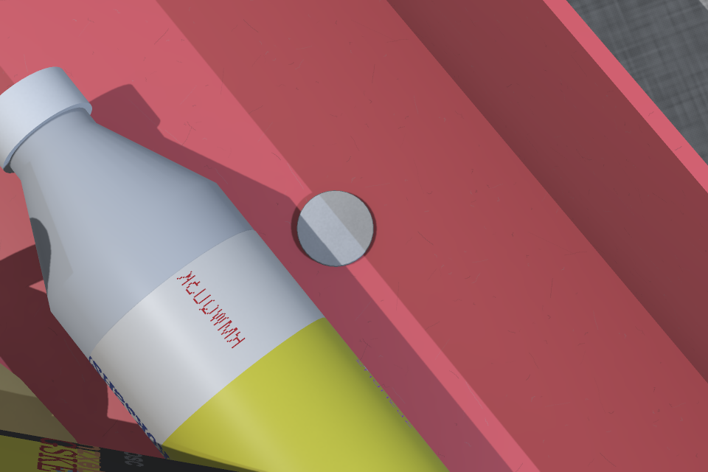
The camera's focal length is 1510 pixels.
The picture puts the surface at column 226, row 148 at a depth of 44.6 cm.
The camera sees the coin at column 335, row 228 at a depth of 44.1 cm.
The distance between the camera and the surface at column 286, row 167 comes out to 44.5 cm.
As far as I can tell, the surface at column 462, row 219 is 44.4 cm from the camera.
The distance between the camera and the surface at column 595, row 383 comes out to 43.7 cm.
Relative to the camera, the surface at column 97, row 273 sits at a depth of 38.5 cm.
